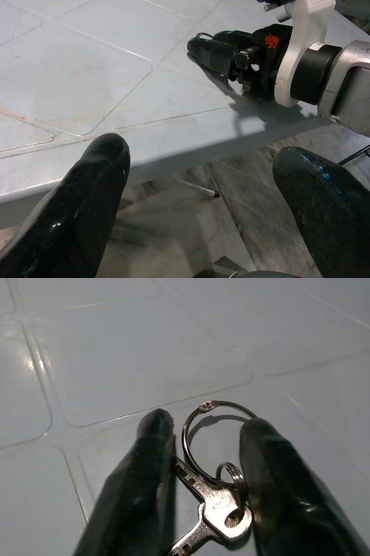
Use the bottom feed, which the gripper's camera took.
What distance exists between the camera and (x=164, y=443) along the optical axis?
8.6 centimetres

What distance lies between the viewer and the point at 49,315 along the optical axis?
6.42 inches

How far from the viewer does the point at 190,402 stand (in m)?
0.123

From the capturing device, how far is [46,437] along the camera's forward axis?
105mm

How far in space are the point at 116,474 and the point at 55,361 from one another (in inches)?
3.73

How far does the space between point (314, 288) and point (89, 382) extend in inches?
8.90

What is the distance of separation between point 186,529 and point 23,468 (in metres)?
0.070

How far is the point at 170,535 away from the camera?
0.084m

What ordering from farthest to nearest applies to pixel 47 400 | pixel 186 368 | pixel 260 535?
pixel 186 368
pixel 47 400
pixel 260 535

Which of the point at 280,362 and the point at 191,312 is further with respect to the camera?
the point at 191,312

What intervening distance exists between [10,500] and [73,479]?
0.022 metres

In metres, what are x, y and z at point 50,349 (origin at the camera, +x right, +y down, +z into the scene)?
(-0.081, -0.038, 0.141)

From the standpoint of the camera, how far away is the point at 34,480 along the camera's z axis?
0.093m

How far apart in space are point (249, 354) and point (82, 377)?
104 mm

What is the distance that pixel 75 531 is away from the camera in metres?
0.083

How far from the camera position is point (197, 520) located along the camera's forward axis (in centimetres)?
8.9

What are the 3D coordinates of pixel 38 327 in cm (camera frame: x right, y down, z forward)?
(-9.6, -5.6, 15.3)

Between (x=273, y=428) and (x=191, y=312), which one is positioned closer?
(x=273, y=428)

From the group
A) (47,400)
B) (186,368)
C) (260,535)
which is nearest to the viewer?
(260,535)

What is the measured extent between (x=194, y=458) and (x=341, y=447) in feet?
0.239

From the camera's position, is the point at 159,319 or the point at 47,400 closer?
the point at 47,400

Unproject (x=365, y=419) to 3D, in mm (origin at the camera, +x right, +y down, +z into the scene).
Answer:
(97, 3, 125)

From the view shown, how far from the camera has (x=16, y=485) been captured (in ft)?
0.300
